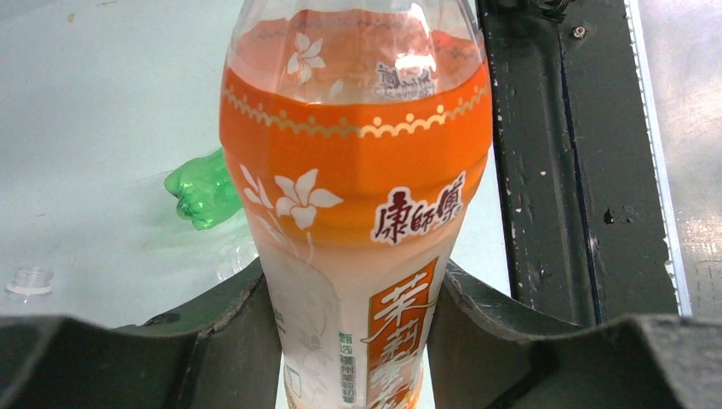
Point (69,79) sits 39.7cm from the camera.
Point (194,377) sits 6.0cm from the camera.
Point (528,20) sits 32.9cm from the camera.
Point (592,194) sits 30.6cm from the camera.
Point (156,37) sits 38.7cm from the camera.
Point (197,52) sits 37.8cm from the camera.
